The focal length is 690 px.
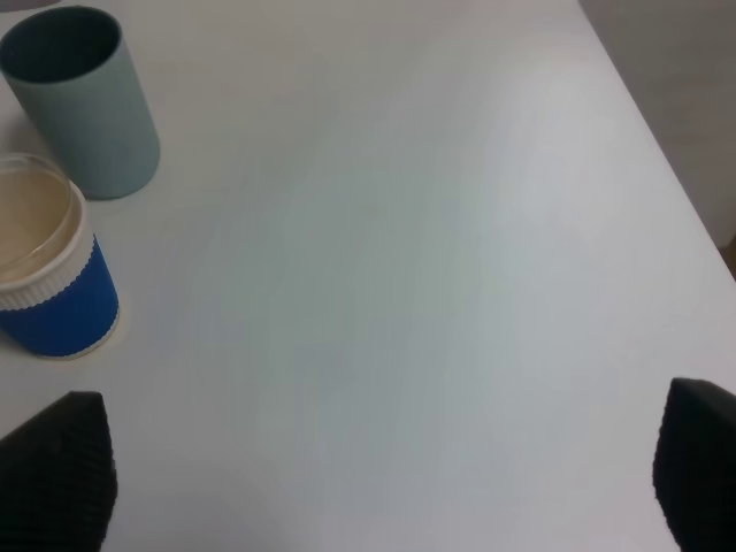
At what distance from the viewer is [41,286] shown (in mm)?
322

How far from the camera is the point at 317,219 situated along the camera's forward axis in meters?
0.44

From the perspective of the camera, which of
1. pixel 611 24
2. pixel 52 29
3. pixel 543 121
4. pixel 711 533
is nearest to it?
pixel 711 533

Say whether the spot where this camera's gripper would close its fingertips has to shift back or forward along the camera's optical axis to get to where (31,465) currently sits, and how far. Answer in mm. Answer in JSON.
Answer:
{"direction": "back", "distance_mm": 27}

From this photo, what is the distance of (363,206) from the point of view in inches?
17.61

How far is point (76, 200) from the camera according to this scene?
0.34 meters

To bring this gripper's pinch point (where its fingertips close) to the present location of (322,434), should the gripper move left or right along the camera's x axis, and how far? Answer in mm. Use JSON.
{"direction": "left", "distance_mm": 26}

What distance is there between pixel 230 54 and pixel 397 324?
287 mm

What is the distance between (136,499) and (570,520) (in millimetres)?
205

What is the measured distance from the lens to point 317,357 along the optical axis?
1.246ft

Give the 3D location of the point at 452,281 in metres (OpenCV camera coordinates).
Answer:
(0.051, 0.000, 0.409)

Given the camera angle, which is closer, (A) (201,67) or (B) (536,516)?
(B) (536,516)

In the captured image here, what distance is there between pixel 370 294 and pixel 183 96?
0.766 feet

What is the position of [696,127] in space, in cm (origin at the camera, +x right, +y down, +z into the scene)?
(43.2, -20.1, 91.5)

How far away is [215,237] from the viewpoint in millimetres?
435

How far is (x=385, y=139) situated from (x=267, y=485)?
0.26m

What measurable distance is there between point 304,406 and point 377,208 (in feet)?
0.48

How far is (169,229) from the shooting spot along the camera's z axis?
0.44m

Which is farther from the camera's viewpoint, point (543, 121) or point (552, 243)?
point (543, 121)

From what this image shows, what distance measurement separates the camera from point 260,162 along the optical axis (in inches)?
18.72

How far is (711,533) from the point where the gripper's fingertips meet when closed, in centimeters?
5.0

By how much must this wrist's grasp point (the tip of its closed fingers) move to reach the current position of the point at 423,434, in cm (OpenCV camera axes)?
(2.5, 4.7, 23.1)

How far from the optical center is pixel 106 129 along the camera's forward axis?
0.41 meters

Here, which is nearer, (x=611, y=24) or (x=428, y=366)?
(x=428, y=366)

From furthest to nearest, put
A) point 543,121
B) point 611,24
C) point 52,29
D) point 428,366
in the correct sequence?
point 611,24 > point 543,121 > point 52,29 > point 428,366

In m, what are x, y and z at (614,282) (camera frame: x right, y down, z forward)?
(0.144, 0.001, 0.404)

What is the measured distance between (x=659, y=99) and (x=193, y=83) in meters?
0.60
